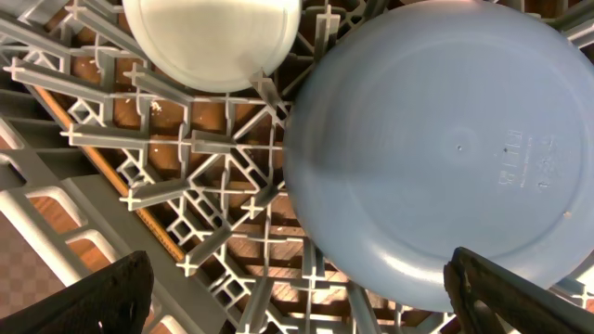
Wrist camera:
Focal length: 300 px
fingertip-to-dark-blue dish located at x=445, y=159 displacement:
Right 7.8 centimetres / up 0.9 centimetres / forward 7.2 centimetres
